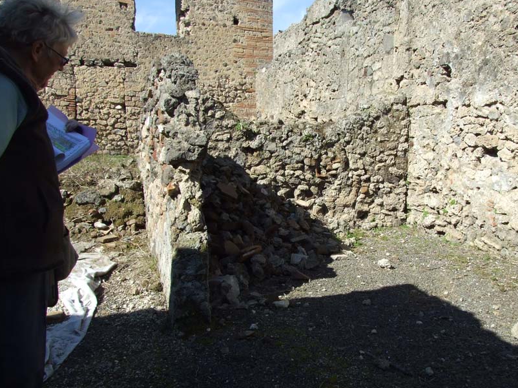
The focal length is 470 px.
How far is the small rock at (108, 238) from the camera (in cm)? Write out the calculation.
Edge pixels: (99, 241), (118, 236)
Actual size ≈ 24.2 cm
Size in pixels = √((118 - 99)² + (241 - 236)²) = 20 px
Distance = focal length · actual size / size in pixels = 470 · 24.2 / 20 = 568.7 cm
